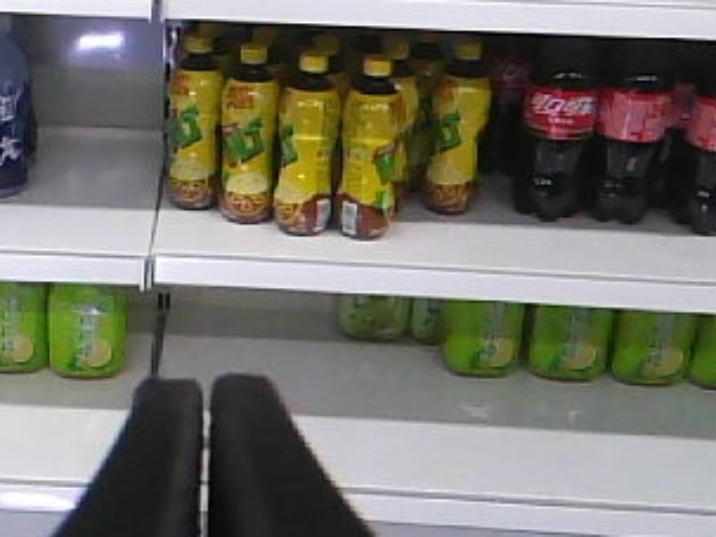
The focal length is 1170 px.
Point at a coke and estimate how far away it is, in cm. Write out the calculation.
Location: (563, 88)
Endpoints: (525, 122), (590, 133)
Apparent size = √((590 - 525)² + (133 - 122)²) = 66 px
Physical size ≈ 7.3 cm
Depth = focal length × physical size / apparent size = 1170 × 7.3 / 66 = 129.4 cm
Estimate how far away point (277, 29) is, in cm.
129.8
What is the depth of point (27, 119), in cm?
143.0
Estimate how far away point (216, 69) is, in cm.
131.3
